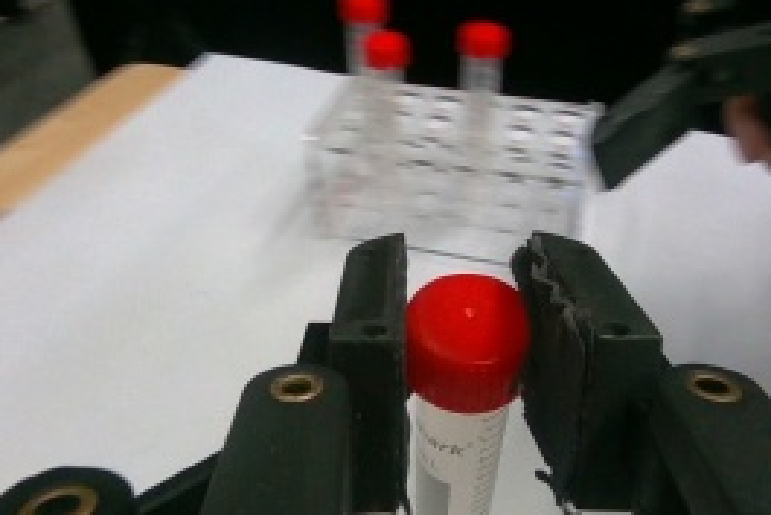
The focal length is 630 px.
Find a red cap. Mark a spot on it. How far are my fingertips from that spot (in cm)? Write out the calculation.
Where the fingertips would meet: pixel (465, 305), depth: about 11.2 cm
Red cap: pixel (469, 338), depth: about 9.0 cm
Ahead = object depth - fingertip depth = 9.0 - 11.2 = -2.2 cm
Right of the fingertips: about -0.1 cm
Down from the fingertips: about 0.3 cm
Total distance = sqrt(ahead^2 + right^2 + down^2) = sqrt((-2.2)^2 + (-0.1)^2 + 0.3^2) = 2.2 cm
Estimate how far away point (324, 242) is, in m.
0.394
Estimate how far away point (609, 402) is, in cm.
7.6
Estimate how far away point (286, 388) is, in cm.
7.2
